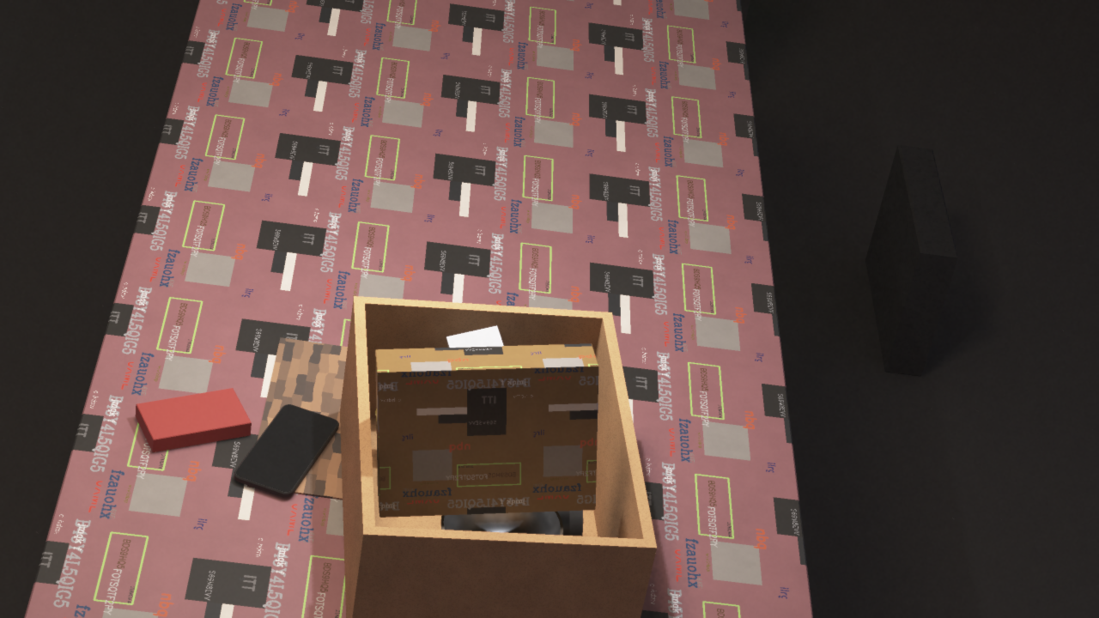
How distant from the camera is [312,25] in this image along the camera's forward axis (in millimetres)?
3408

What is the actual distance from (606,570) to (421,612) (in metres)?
0.196

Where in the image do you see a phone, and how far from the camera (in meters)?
(286,451), 2.599 meters

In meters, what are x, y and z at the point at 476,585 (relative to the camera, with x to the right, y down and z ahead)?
(-0.075, 0.283, 2.323)

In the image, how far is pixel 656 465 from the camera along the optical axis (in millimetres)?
2693

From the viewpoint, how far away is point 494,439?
2.378 metres

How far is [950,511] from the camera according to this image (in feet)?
13.705

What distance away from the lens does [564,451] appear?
2392 mm

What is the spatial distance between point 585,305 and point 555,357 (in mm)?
558

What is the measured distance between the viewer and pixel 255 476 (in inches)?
100.61

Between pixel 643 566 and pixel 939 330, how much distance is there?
95.55 inches

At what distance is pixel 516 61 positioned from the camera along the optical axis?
134.29 inches

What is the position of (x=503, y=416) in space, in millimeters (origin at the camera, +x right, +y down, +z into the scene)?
(-48, 113, 2370)

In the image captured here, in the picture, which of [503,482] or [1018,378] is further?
[1018,378]

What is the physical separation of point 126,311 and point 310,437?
32.3cm

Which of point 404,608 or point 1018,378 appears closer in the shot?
point 404,608

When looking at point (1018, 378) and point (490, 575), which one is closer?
point (490, 575)

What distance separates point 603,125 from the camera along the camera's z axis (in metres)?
3.298
